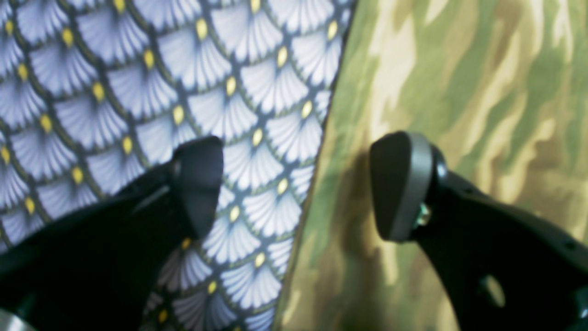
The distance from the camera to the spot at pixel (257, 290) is 0.134 m.
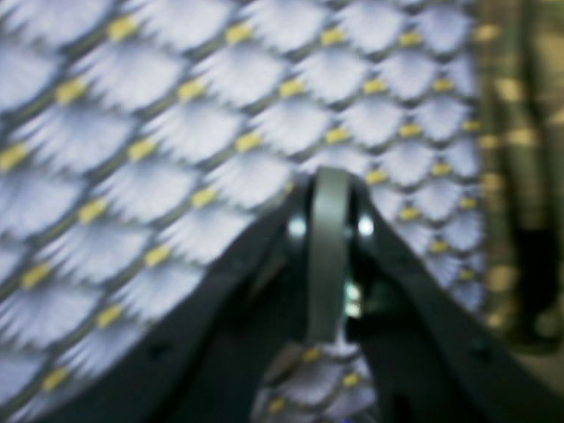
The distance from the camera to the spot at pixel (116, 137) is 0.144 m.
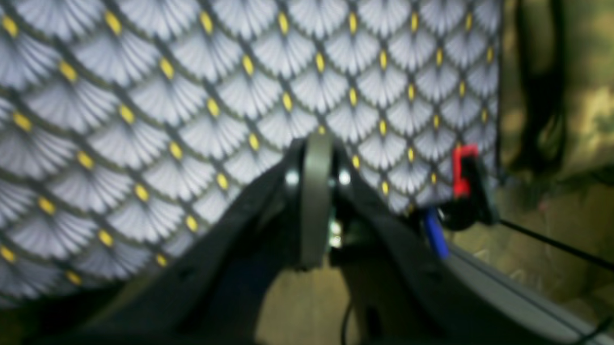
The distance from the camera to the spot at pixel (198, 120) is 0.153 m.
